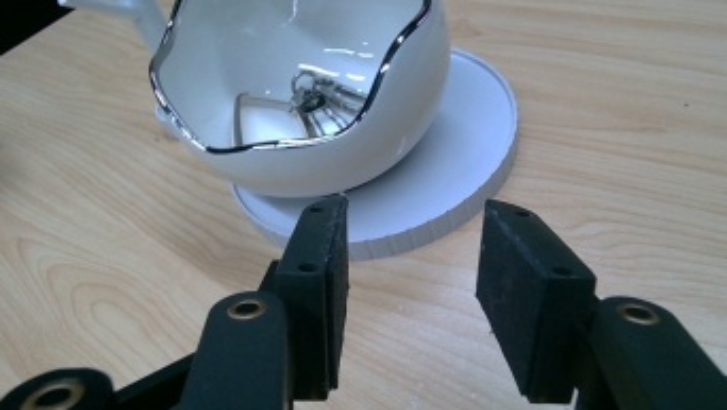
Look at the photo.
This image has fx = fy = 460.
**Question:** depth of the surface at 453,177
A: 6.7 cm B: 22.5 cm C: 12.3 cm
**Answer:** B: 22.5 cm

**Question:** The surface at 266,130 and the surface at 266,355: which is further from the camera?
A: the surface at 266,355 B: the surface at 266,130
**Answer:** B: the surface at 266,130

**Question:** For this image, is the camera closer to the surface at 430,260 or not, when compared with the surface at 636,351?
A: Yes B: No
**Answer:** B: No

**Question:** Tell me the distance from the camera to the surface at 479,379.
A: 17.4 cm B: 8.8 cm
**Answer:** A: 17.4 cm

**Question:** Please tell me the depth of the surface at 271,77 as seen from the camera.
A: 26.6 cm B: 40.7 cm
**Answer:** A: 26.6 cm

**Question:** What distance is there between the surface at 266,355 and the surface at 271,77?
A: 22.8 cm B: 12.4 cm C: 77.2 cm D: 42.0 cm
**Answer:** A: 22.8 cm

